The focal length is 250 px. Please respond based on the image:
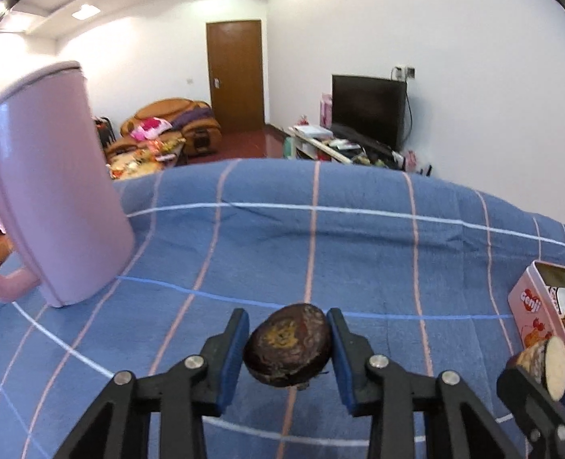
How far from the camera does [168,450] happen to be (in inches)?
1.38

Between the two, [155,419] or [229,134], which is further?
[229,134]

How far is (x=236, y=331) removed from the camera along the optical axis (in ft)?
0.314

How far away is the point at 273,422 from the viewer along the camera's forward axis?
4.13 inches

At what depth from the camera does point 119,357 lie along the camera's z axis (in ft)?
0.427

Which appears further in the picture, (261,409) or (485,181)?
(485,181)

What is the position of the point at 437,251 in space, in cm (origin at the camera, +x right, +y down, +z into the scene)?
(13.6, 1.6, 18.5)

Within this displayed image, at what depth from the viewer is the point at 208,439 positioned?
0.306 feet

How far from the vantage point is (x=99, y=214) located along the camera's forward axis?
18.5 centimetres

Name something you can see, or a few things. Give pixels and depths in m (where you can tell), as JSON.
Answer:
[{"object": "tall pink jug", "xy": [48, 187]}, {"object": "blue checked cloth", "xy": [333, 240], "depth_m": 0.204}]

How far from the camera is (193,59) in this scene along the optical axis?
3028 mm

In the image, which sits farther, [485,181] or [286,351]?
[485,181]

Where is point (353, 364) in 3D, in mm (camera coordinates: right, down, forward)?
(24, 46, 73)

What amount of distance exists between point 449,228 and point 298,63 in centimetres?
305.1

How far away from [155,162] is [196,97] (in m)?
2.521

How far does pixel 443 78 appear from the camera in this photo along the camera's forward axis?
0.940m

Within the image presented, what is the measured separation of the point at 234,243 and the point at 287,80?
3.378 m

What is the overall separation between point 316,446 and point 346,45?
2328 mm
